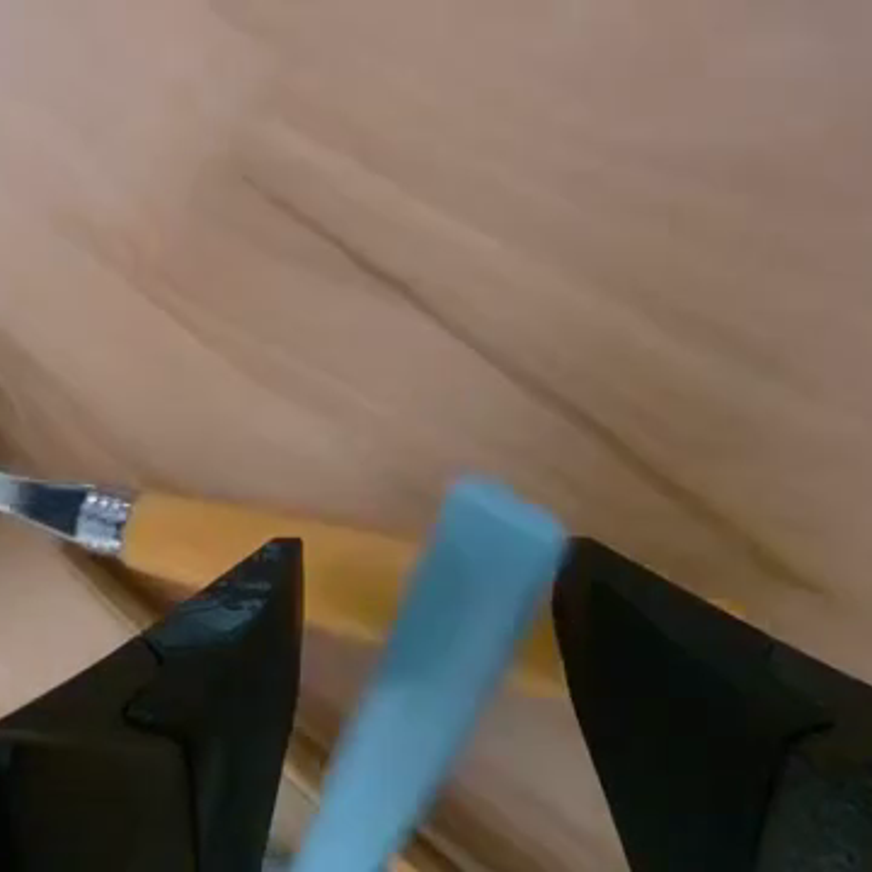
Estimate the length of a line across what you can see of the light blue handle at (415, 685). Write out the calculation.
Actual size ≈ 1.4 cm
Opposite edges: (378, 669), (477, 713)
Apparent size = √((477 − 378)² + (713 − 669)²) = 108 px
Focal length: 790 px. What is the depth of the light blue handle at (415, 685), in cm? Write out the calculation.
Distance from the camera = focal length × actual size ÷ apparent size = 790 × 1.4 ÷ 108 = 10.2 cm
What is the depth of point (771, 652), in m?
0.071
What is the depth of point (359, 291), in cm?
11.5
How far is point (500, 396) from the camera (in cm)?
10.9
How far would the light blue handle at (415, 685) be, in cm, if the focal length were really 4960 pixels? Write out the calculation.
Distance from the camera = focal length × actual size ÷ apparent size = 4960 × 1.4 ÷ 108 = 64.3 cm
